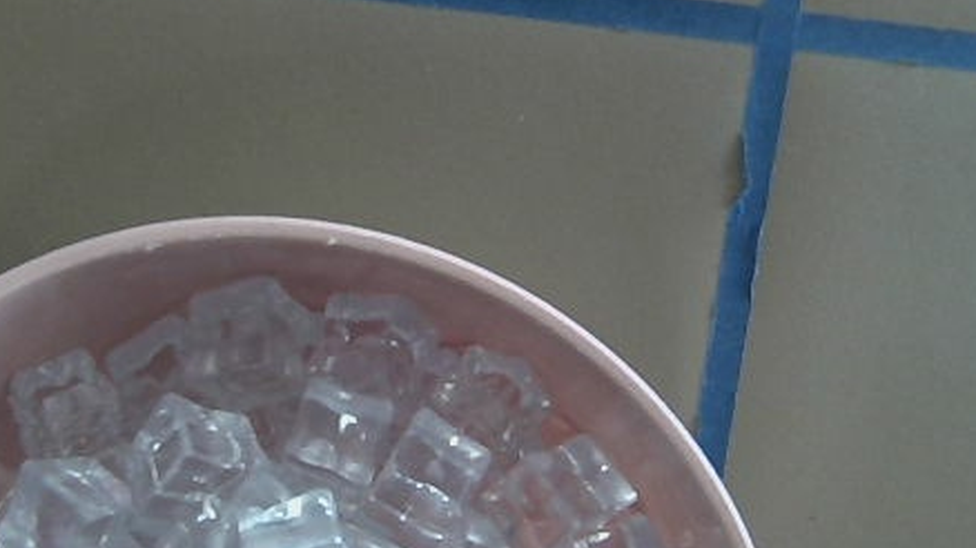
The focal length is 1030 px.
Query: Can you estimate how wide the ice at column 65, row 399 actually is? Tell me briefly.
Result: Edge to edge, the ice at column 65, row 399 spans 2.2 cm.
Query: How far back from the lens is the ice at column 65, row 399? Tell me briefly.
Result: In camera coordinates, the ice at column 65, row 399 has a depth of 23.8 cm.
